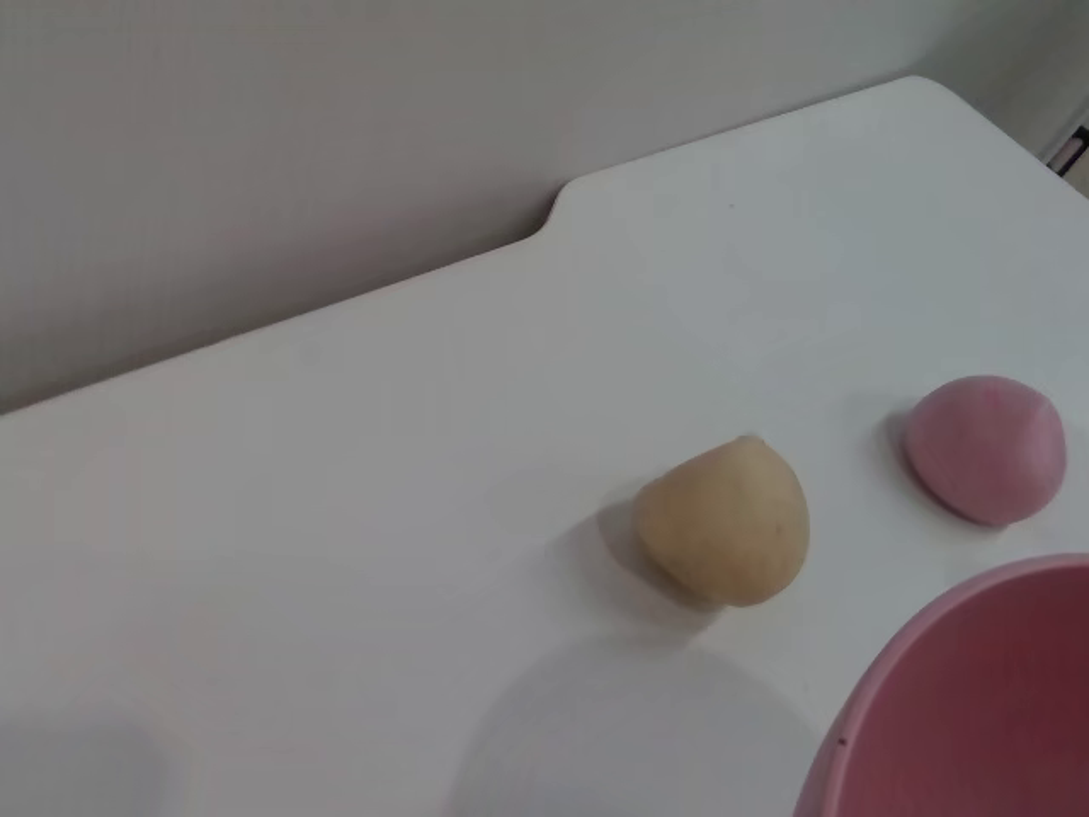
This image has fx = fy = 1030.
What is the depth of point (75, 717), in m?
0.266
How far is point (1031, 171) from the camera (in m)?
0.694
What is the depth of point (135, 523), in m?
0.306
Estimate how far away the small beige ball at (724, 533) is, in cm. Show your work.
True span: about 5.1 cm
Endpoints: (687, 460), (759, 603)
Span in the image = sqrt((759 - 687)^2 + (603 - 460)^2) = 160 px
Distance = focal length * true span / span in the image = 1030 * 5.1 / 160 = 32.8 cm
